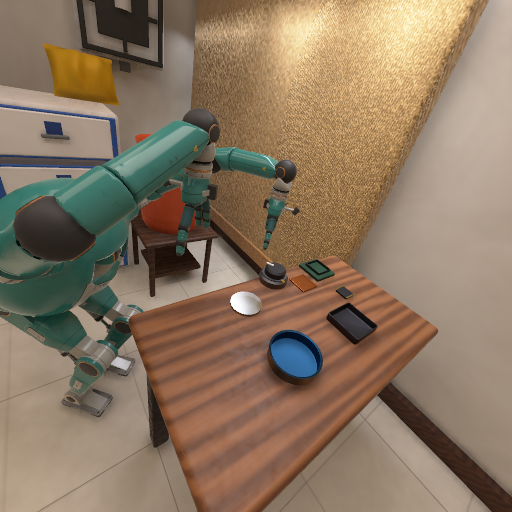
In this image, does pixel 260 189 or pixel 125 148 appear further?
pixel 125 148

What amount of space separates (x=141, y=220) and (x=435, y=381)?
203.6 cm

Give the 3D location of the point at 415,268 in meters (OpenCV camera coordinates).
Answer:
(0.827, 0.065, 1.280)

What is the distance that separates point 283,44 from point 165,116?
1.624 meters

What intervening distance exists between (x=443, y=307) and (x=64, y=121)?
84.80 inches

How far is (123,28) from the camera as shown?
1928 millimetres

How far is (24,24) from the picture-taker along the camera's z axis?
177.0 centimetres

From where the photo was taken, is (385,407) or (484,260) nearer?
(484,260)

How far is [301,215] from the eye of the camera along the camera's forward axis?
62.15 inches

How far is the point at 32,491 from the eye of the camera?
0.918 meters

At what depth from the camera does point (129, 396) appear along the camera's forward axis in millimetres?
1247

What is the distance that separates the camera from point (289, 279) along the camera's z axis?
3.345 ft

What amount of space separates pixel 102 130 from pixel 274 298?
1.381m

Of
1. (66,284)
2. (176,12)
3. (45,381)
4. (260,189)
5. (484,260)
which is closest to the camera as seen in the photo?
(66,284)

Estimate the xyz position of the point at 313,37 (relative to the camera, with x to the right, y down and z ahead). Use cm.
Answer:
(30.1, -114.2, 129.0)

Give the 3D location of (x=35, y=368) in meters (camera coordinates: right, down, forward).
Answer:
(-1.128, 0.576, 1.263)

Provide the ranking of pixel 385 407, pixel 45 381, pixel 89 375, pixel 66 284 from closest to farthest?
pixel 66 284
pixel 89 375
pixel 45 381
pixel 385 407

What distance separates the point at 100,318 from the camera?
1144mm

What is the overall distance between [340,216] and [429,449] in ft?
4.439

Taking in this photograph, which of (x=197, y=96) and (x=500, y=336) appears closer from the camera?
(x=500, y=336)

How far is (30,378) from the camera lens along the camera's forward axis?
4.007 feet

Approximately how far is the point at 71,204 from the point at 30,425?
51.98 inches

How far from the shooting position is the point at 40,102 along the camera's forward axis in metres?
1.264
